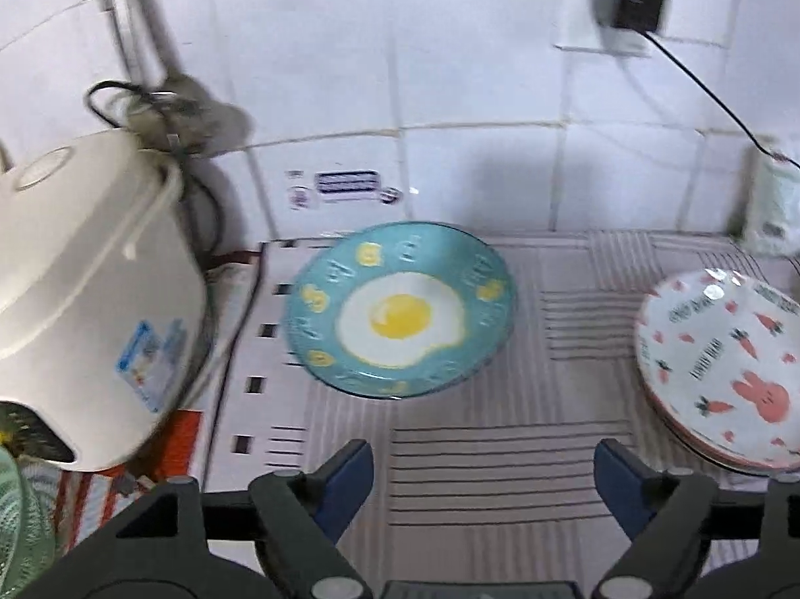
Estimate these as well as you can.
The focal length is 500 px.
Which way, closer to the camera or farther from it, must the cream rice cooker be carried to arrive at the blue plate at pixel (404, 309)?
Farther

With the pink bunny as the destination, does the cream rice cooker travel closer to the camera or farther from the camera?
Farther

Seen from the wrist camera, is moving the cream rice cooker toward the blue plate at pixel (404, 309) a move to the right or to the left?
Right

In the wrist camera image, does the blue plate at pixel (404, 309) need to be moved right or left to be at the pink bunny?
Right

The blue plate at pixel (404, 309) narrower than 47 centimeters?
Yes

